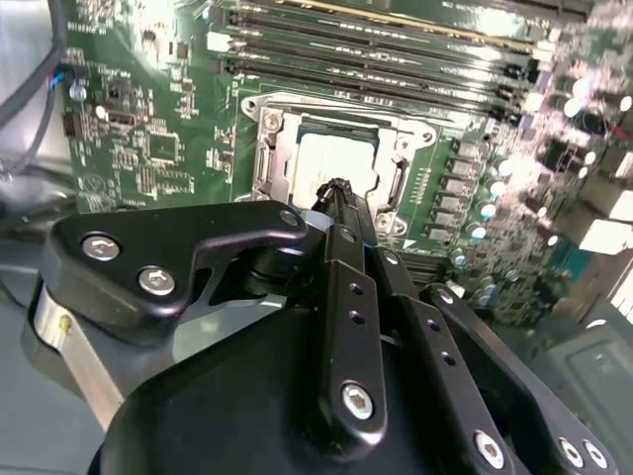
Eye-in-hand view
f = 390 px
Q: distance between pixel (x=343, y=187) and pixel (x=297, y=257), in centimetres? 6.3 cm
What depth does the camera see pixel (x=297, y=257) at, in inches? 4.6 in
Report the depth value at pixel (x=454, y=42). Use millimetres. 186 mm
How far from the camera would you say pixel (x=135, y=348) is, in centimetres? 7.2 cm
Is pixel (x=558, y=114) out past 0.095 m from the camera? Yes
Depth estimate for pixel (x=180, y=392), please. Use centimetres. 6.1 cm
